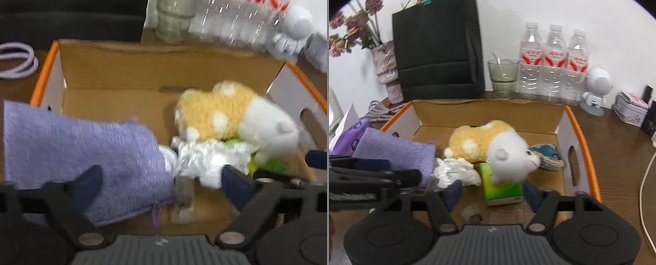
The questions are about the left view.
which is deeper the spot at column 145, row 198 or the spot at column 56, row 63 The spot at column 56, row 63.
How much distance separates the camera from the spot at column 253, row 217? 73 millimetres.
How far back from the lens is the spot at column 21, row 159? 136 millimetres.
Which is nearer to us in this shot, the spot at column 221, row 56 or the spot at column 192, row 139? The spot at column 192, row 139.
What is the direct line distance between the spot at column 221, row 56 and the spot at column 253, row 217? 266 millimetres.
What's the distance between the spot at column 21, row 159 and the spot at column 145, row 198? 105 millimetres.
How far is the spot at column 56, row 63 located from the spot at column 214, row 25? 331 millimetres.
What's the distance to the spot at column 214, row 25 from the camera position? 444 millimetres.
